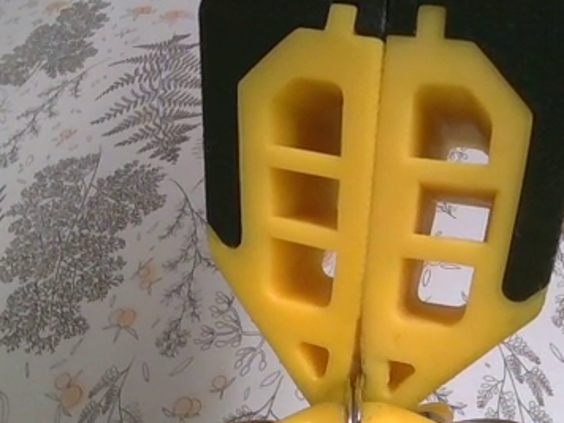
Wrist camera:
Input: Please tell me the depth of the spot at pixel column 252, row 22 as seen from the camera.
Output: The distance between the lens and the spot at pixel column 252, row 22 is 8.6 centimeters.
Input: Please tell me the depth of the spot at pixel column 211, row 190 as seen from the camera.
Output: The distance between the lens and the spot at pixel column 211, row 190 is 9.6 centimeters.
Input: Please tell me the depth of the spot at pixel column 381, row 224 as seen from the camera.
Output: The distance between the lens and the spot at pixel column 381, row 224 is 8.7 centimeters.
